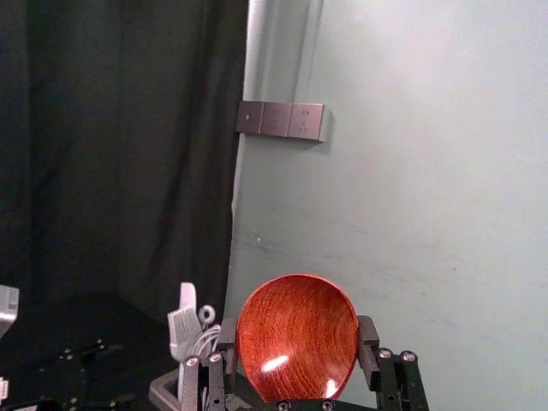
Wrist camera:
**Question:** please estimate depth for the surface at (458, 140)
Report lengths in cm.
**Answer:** 68 cm

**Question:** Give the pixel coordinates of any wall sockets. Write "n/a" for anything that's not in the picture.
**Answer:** (282, 120)

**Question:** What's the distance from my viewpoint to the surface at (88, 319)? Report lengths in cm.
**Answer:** 74 cm

